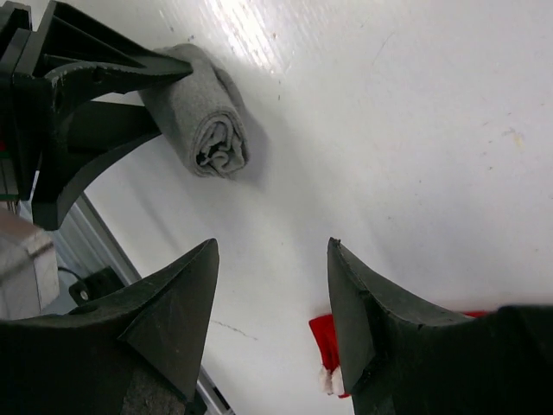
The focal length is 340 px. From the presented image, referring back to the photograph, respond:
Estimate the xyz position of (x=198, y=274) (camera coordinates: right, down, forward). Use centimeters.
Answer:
(-2.9, 2.3, 11.6)

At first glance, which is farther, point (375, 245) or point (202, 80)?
point (375, 245)

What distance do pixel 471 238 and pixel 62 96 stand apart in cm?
24.8

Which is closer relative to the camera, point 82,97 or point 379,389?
point 379,389

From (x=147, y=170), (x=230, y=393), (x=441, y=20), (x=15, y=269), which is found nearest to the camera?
(x=15, y=269)

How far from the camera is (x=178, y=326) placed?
0.095m

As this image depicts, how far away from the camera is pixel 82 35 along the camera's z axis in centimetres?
18.0

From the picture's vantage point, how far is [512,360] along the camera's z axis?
0.033m

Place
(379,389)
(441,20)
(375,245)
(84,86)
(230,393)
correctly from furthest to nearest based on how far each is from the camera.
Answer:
(230,393)
(375,245)
(441,20)
(84,86)
(379,389)

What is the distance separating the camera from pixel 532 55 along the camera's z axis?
0.186 meters

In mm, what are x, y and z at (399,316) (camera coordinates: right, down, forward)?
(24, 23, 69)

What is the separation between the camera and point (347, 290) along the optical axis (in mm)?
99

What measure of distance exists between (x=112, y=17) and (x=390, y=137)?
223 millimetres

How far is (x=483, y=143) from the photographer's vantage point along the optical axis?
0.684ft

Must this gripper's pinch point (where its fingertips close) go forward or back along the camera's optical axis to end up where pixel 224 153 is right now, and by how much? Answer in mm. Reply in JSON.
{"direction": "forward", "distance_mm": 71}

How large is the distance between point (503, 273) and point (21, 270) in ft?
0.882

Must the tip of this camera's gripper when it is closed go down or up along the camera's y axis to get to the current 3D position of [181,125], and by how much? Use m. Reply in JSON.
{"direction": "up", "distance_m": 0.066}

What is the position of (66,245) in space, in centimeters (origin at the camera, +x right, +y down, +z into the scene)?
(-23.1, 4.3, 35.8)

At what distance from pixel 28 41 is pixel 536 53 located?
0.822ft

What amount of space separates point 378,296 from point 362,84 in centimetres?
16.9

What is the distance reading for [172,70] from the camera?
0.208 m

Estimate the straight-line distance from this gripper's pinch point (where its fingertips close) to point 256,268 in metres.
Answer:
0.152

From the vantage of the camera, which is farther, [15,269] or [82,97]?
[82,97]

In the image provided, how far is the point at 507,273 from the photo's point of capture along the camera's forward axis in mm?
232

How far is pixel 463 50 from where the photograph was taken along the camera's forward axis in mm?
195

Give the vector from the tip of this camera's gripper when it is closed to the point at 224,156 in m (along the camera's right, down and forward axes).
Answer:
(-0.033, -0.051, 0.071)

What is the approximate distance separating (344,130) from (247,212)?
4.01 inches
